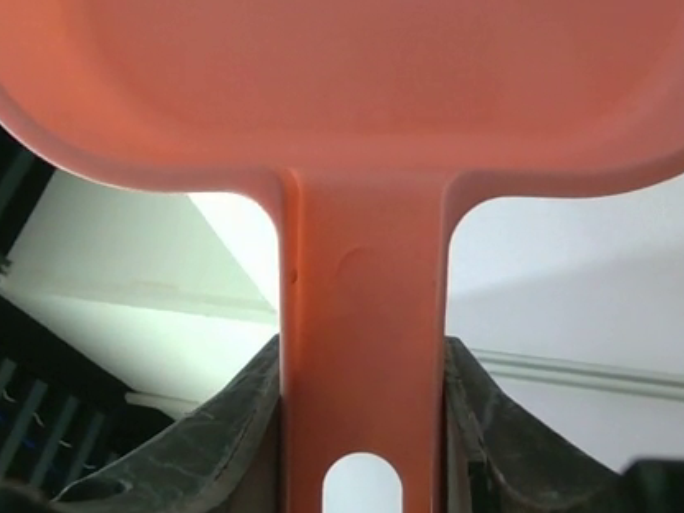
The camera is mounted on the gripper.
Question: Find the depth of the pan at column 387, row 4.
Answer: 12.6 cm, roughly.

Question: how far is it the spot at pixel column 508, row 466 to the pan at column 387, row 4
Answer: It's about 8.6 cm.

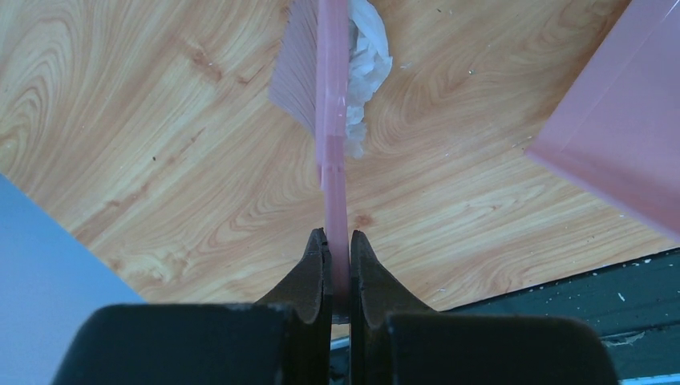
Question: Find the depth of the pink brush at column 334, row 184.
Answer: 11.0 cm, roughly.

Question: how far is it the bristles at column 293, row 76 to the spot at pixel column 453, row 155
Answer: It's about 12.1 cm.

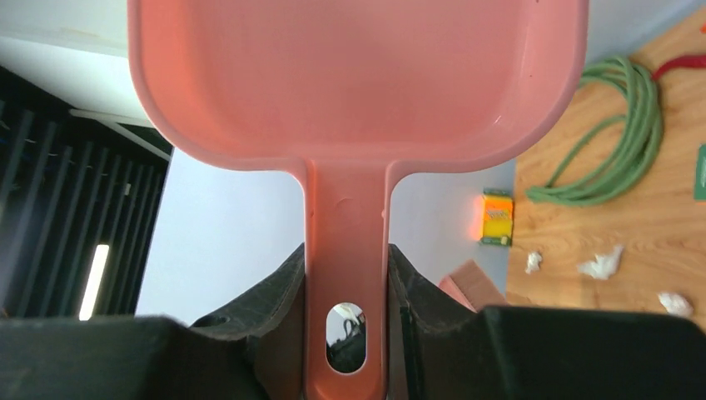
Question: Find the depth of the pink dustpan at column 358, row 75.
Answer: 13.1 cm, roughly.

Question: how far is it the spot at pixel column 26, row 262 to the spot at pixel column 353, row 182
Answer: It's about 292.5 cm.

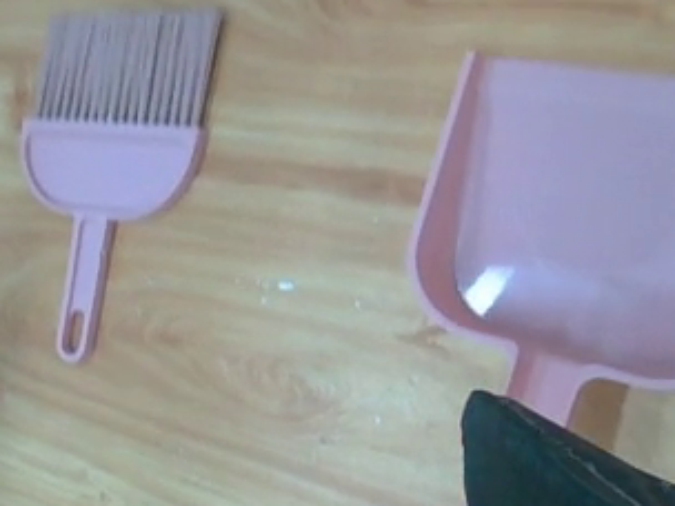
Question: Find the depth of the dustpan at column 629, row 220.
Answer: 41.0 cm, roughly.

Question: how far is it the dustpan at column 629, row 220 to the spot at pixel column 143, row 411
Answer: It's about 25.1 cm.

